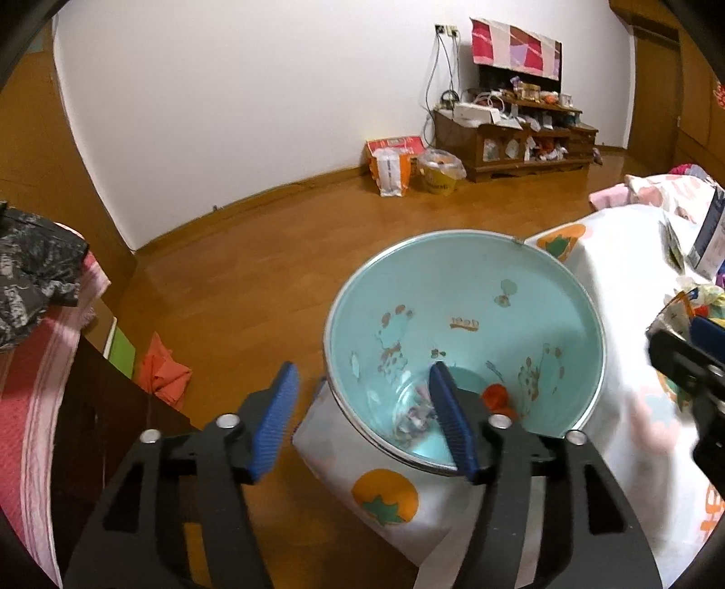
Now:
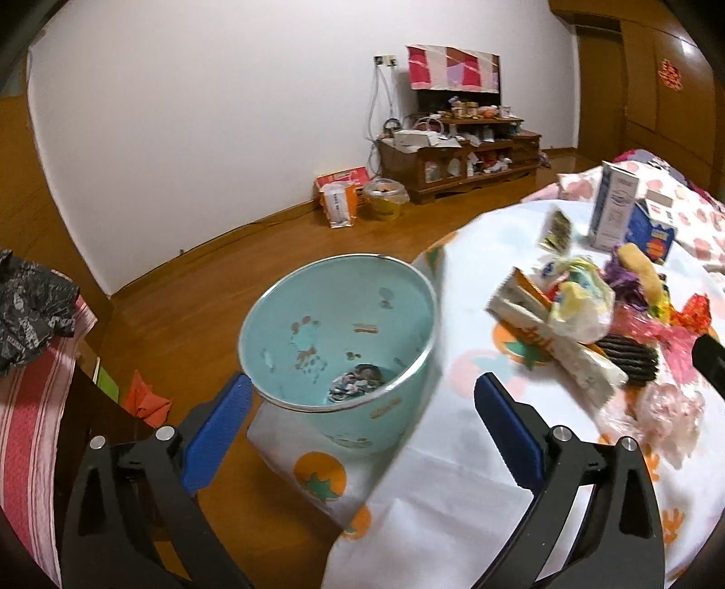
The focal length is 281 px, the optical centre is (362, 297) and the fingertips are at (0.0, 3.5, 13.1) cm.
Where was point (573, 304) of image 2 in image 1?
out of view
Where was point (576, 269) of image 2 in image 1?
[720, 304]
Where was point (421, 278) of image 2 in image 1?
[573, 279]
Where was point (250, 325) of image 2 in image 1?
[339, 315]
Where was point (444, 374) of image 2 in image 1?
[621, 417]
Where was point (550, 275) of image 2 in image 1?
[694, 302]
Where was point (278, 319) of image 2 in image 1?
[369, 307]
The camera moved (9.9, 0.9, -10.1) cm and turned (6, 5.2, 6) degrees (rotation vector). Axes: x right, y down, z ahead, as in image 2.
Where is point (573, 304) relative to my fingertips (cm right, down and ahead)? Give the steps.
In image 1: out of view, so can't triangulate
Depth ≈ 16.1 cm
Right of the camera ≈ 15.3 cm
Down from the camera ≈ 0.5 cm
From the fingertips = (right, down, depth) - fingertips = (15.3, 0.5, 16.1) - (0.0, 3.5, 13.1) = (15.3, -3.0, 3.0) cm
Between the fingers? no
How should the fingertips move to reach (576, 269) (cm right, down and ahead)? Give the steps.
In image 1: (720, 304)
Lens distortion: too large to triangulate
Depth ≈ 19.7 cm
Right of the camera ≈ 19.2 cm
Down from the camera ≈ -2.5 cm
From the fingertips = (right, down, depth) - fingertips = (19.2, -2.5, 19.7) - (0.0, 3.5, 13.1) = (19.2, -6.0, 6.6) cm
Between the fingers? no
